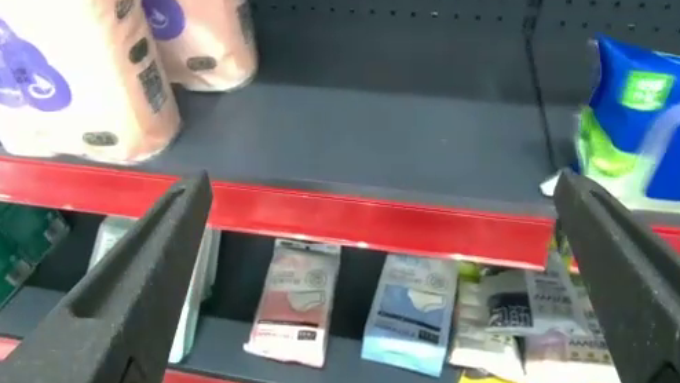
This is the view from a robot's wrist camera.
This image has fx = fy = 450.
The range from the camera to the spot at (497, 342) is 65.3cm.
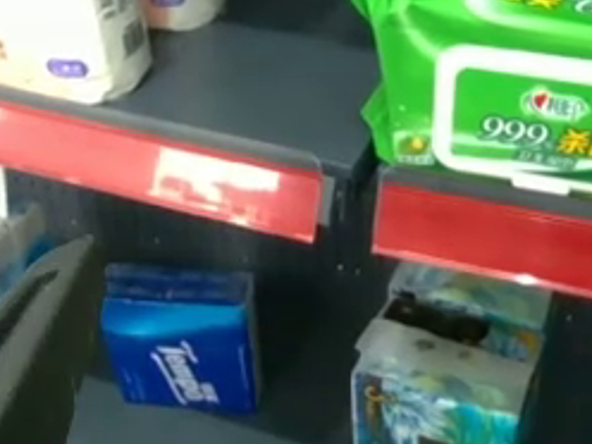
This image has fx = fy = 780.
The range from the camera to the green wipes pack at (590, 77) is 35.1cm.
